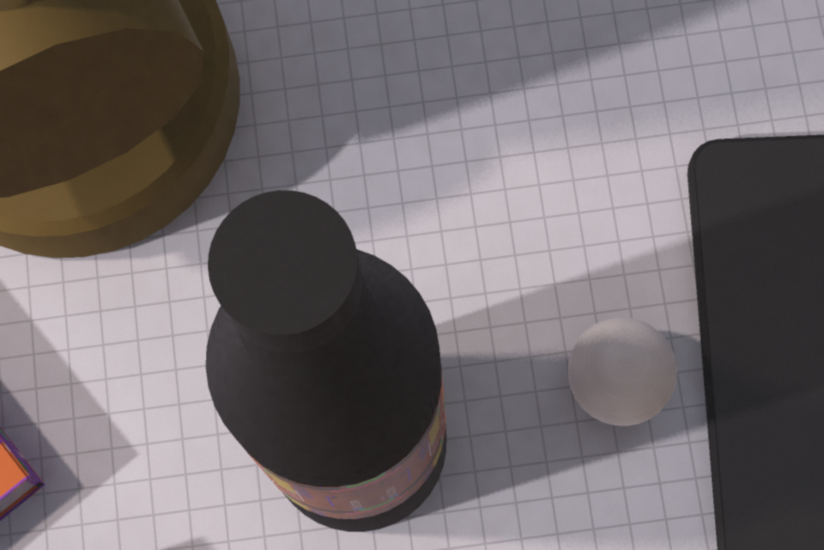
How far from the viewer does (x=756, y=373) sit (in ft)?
1.774

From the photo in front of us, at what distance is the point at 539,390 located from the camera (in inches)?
21.66

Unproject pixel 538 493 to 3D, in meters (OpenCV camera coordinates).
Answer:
(0.042, 0.073, 0.541)

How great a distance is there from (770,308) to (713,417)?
0.042m

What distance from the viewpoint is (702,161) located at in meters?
0.560

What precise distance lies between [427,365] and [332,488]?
50mm

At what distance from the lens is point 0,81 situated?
0.436 metres

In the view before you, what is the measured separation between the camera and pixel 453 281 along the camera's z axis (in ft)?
1.840

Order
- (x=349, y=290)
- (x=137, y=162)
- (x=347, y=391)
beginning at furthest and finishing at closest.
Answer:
(x=137, y=162) > (x=347, y=391) > (x=349, y=290)

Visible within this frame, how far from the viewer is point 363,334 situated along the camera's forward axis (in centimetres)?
36.0

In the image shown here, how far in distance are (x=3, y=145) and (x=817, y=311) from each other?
10.63 inches

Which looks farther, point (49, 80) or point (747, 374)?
point (747, 374)

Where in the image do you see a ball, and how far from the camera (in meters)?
(622, 371), 0.515 meters

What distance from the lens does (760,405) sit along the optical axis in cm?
53.8

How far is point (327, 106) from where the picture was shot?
0.579m

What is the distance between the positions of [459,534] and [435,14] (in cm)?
18.7

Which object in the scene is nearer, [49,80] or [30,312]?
[49,80]

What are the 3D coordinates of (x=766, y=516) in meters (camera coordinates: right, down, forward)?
(0.116, 0.078, 0.529)
